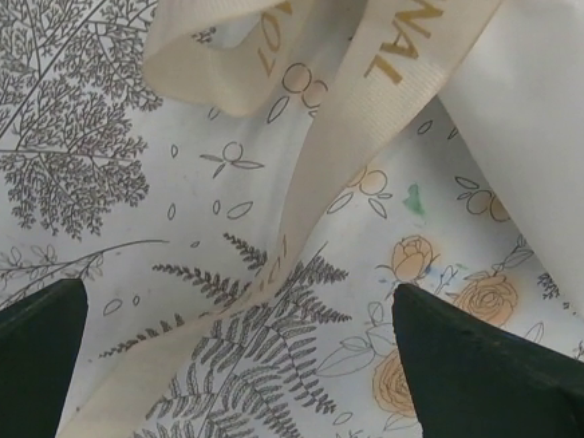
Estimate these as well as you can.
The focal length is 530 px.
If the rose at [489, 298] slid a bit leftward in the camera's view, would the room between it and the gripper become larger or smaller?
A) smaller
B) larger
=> A
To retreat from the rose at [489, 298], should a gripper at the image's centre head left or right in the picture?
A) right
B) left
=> B
